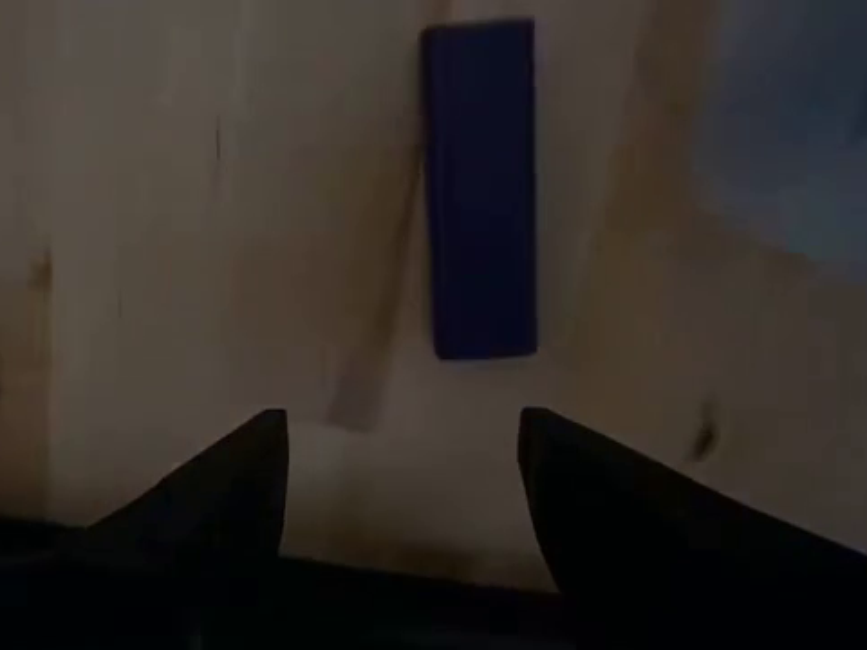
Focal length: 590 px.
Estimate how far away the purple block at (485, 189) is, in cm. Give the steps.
Real size ≈ 2.6 cm
Edge pixels: (426, 190), (534, 189)
Size in pixels = √((534 − 426)² + (190 − 189)²) = 108 px
Distance from the camera = focal length × real size / size in pixels = 590 × 2.6 / 108 = 14.2 cm
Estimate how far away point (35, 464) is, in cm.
17.1
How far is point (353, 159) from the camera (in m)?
0.148
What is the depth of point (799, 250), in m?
0.153
